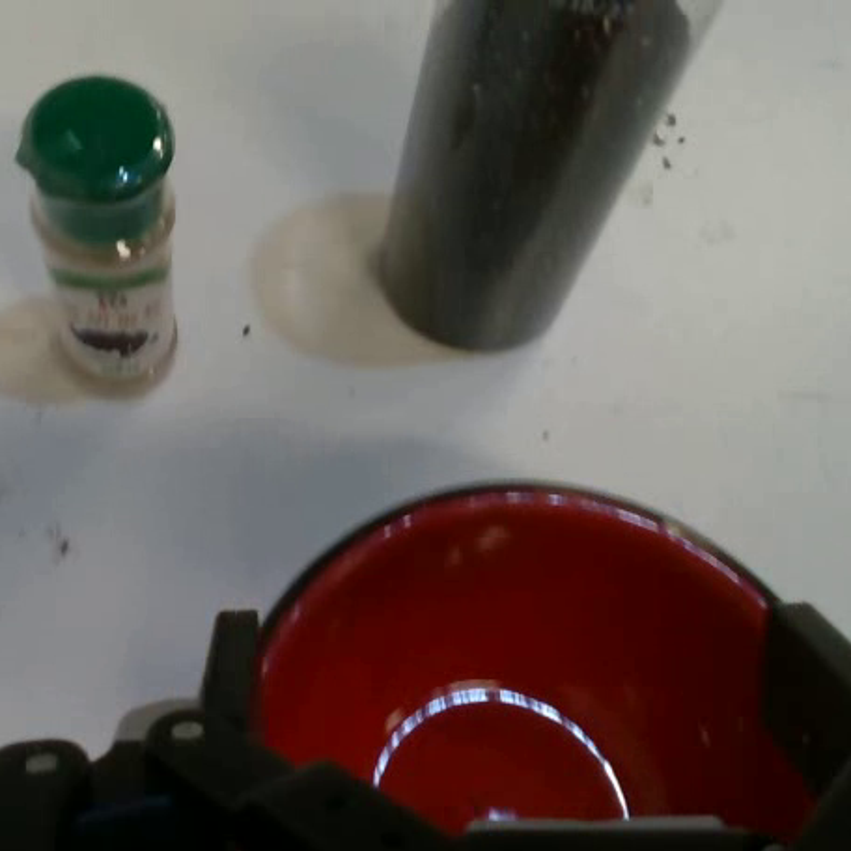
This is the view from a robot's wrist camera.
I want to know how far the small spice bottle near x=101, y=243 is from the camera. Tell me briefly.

The camera is 11.5 in from the small spice bottle near x=101, y=243.

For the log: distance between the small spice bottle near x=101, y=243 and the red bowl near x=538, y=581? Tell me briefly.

approx 5.8 in

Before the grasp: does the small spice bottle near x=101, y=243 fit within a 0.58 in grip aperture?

no

